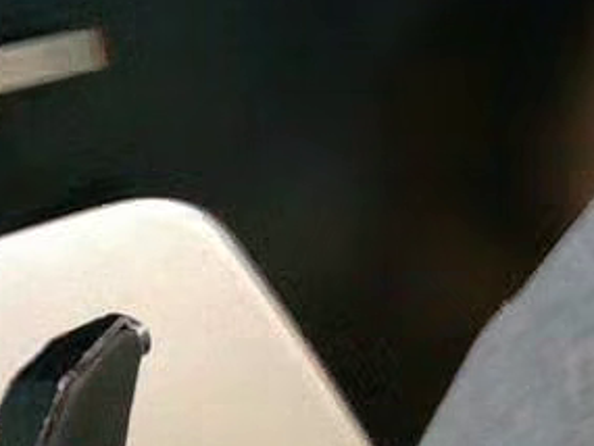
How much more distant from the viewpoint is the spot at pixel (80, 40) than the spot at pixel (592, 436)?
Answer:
410 mm
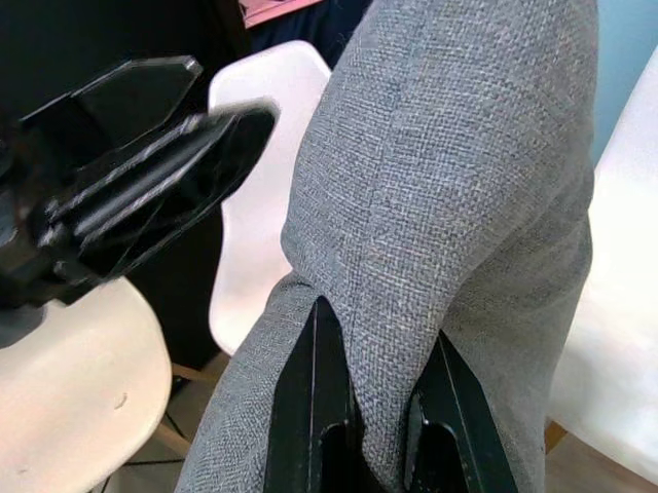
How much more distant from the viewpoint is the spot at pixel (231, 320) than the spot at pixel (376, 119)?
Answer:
685 mm
